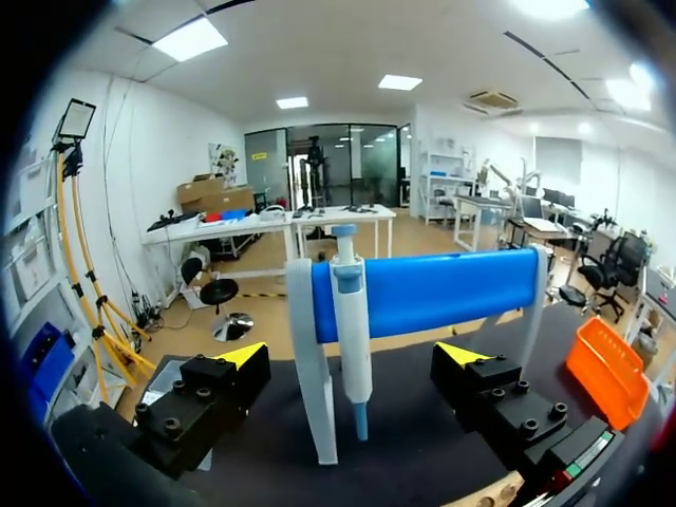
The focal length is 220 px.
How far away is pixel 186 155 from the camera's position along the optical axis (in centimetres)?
237.8

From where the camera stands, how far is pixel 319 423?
0.647ft

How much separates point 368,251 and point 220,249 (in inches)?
81.11

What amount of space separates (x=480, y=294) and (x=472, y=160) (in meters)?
5.11

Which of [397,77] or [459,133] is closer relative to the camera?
[397,77]

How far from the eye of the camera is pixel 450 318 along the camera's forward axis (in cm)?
19.8

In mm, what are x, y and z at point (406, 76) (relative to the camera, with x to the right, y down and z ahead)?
(837, -2769, 2357)

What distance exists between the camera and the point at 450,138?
12.623 ft

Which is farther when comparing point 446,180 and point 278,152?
point 278,152

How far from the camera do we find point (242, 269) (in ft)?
8.48

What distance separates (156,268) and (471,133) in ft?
19.58

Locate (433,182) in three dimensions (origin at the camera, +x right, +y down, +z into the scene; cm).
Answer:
(171.1, -167.2, 411.7)

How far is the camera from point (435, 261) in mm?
191

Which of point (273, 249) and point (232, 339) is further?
point (273, 249)

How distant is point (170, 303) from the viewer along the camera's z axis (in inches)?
72.03

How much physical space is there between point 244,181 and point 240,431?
576.1cm

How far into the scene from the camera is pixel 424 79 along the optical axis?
2.40 meters

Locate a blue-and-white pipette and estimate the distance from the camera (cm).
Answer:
[351, 307], 15.1 cm
